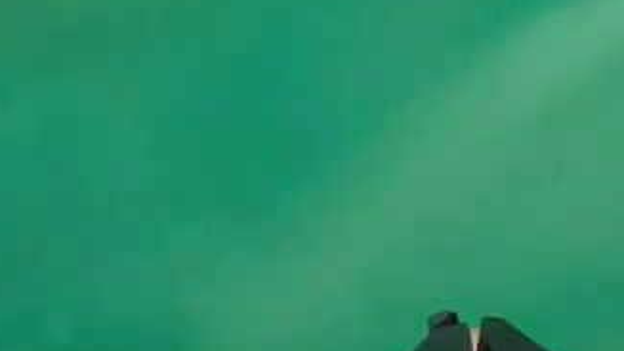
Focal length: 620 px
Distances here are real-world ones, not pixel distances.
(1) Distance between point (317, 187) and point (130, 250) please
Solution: ~7.7 cm
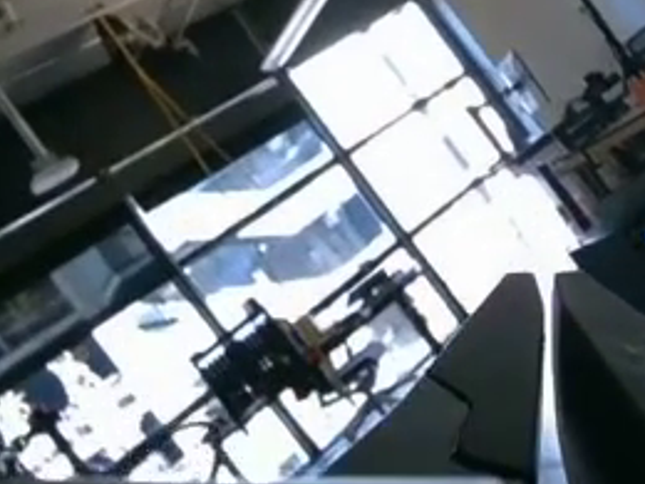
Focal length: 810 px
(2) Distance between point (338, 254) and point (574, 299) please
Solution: ~282.6 cm
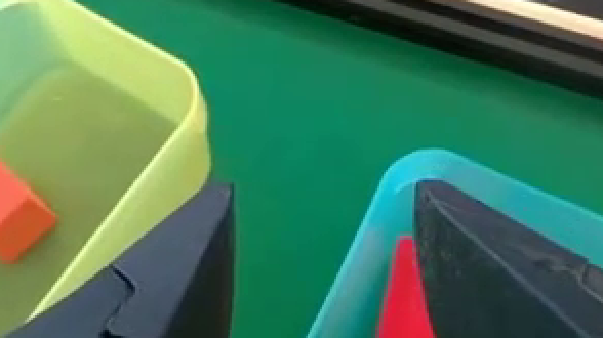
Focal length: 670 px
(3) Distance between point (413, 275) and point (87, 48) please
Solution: ~18.4 cm
